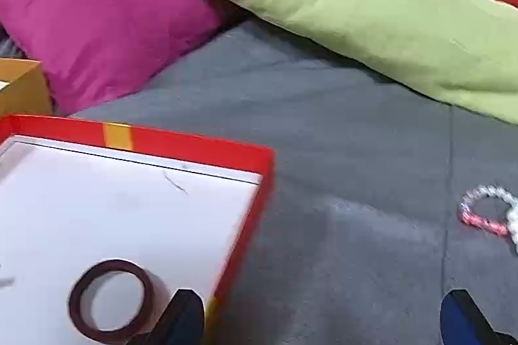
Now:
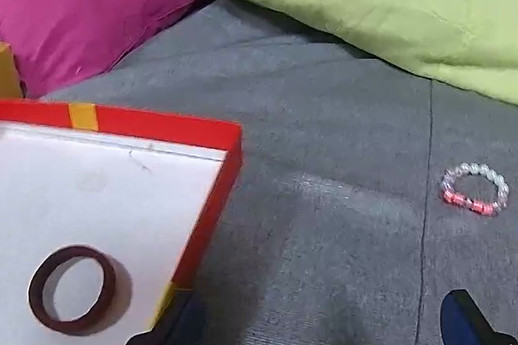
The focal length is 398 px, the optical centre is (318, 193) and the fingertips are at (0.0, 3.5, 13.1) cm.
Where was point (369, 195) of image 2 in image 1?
[393, 217]
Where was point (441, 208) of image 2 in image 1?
[460, 230]
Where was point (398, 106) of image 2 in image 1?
[420, 132]
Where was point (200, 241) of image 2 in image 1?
[237, 260]
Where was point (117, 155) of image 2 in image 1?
[152, 174]
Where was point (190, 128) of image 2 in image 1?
[224, 150]
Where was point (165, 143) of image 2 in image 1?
[199, 164]
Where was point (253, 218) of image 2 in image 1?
[284, 238]
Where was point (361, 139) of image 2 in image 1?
[386, 163]
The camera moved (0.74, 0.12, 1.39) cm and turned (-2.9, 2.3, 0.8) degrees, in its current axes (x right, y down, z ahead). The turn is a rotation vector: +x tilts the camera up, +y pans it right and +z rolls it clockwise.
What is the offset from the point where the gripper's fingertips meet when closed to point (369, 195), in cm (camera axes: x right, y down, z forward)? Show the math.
Same point in image 1: (393, 217)
Lens distortion: small
Without the rotation = (393, 217) rotated by (2.9, -2.3, -0.8) degrees = (377, 196)
Shift in x = 377 - 369 = 8 px, too small to triangulate
Depth by eye ≈ 25.1 cm
Right of the camera = (x - centre x) * depth / focal length = (369 - 318) * 25.1 / 398 = 3.2 cm
Down from the camera = (y - centre y) * depth / focal length = (195 - 193) * 25.1 / 398 = 0.1 cm
From the fingertips = (right, down, depth) - fingertips = (3.2, 0.1, 25.1) - (0.0, 3.5, 13.1) = (3.2, -3.4, 12.0) cm
If I closed now, would that point be between the fingertips? no
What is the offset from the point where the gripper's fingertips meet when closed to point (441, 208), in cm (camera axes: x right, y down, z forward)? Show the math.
Same point in image 1: (460, 230)
Lens distortion: small
Without the rotation = (460, 230) rotated by (2.9, -2.3, -0.8) degrees = (442, 208)
Shift in x = 442 - 441 = 1 px, too small to triangulate
Depth by eye ≈ 25.1 cm
Right of the camera ≈ 8.0 cm
Down from the camera ≈ 1.0 cm
From the fingertips = (right, down, depth) - fingertips = (8.0, 1.0, 25.1) - (0.0, 3.5, 13.1) = (8.0, -2.5, 12.0) cm
If I closed now, would that point be between the fingertips? no
